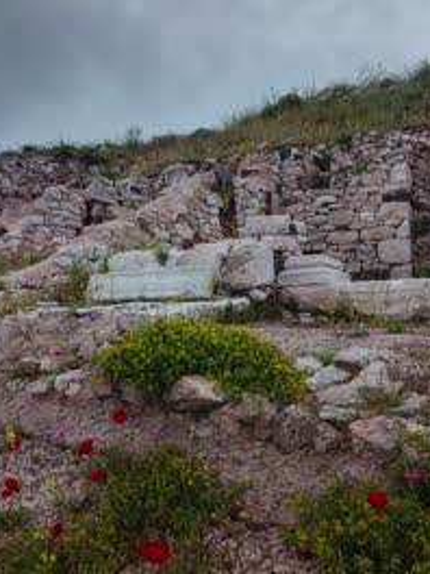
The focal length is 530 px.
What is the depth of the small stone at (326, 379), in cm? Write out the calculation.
Opposite edges: (308, 385), (350, 372)
True size ≈ 30.6 cm
Size in pixels = √((350 - 308)² + (385 - 372)²) = 44 px
Depth = focal length × true size / size in pixels = 530 × 30.6 / 44 = 368.6 cm
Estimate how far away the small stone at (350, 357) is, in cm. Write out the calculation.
Opposite edges: (334, 355), (371, 360)
True size ≈ 27.0 cm
Size in pixels = √((371 - 334)² + (360 - 355)²) = 37 px
Depth = focal length × true size / size in pixels = 530 × 27.0 / 37 = 386.8 cm
